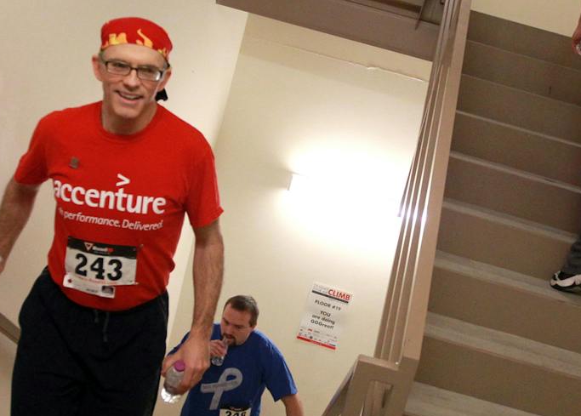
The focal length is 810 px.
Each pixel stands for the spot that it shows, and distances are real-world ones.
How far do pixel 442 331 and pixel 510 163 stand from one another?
113cm

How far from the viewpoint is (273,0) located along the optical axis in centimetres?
473

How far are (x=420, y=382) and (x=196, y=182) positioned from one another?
1177 mm

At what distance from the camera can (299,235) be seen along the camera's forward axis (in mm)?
6207

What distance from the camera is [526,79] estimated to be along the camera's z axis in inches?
164

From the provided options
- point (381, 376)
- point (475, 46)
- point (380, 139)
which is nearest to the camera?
point (381, 376)

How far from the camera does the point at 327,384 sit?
20.3 ft

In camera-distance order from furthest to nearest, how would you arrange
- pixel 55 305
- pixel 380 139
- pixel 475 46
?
pixel 380 139, pixel 475 46, pixel 55 305

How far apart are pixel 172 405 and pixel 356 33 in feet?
10.7

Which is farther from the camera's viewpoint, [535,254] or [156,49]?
[535,254]

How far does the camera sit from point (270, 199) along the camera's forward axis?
246 inches

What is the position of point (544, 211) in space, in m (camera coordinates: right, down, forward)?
(1.10, 0.02, 3.52)

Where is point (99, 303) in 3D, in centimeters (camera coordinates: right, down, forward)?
(-56, 28, 235)

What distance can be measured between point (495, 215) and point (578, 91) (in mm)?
1075

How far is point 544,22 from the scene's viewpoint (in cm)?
583

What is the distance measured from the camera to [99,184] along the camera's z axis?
2.26 metres

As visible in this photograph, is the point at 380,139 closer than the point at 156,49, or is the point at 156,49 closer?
the point at 156,49

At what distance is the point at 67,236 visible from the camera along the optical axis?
7.61 ft

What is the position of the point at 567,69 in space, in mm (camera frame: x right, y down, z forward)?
(1395, -693, 4155)

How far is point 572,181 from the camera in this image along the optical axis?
372 centimetres

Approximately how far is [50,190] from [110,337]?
1.08 metres

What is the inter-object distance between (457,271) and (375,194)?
309cm
